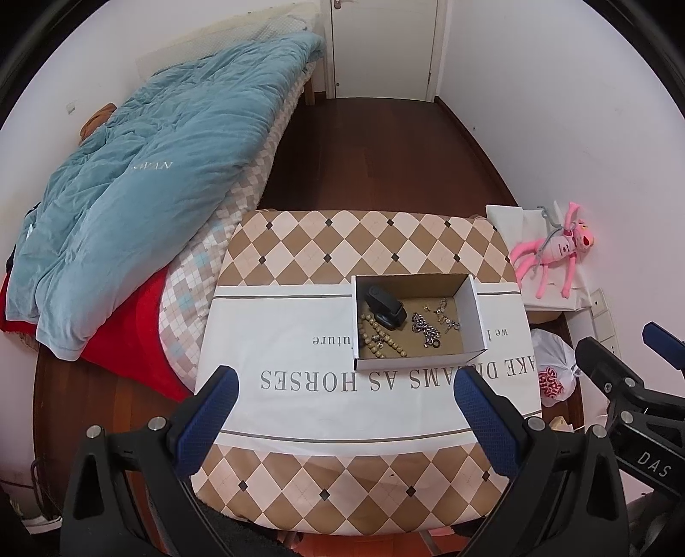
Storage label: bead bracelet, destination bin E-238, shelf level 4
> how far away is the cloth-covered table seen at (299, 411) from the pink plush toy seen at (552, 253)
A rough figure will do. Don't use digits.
Ninety-two centimetres.
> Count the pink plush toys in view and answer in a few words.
just one
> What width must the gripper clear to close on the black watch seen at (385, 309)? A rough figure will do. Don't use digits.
Seven centimetres.
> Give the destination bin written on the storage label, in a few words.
bin E-238
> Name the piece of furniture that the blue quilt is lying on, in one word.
bed
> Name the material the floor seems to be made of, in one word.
wood
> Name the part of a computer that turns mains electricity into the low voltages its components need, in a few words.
the power supply unit
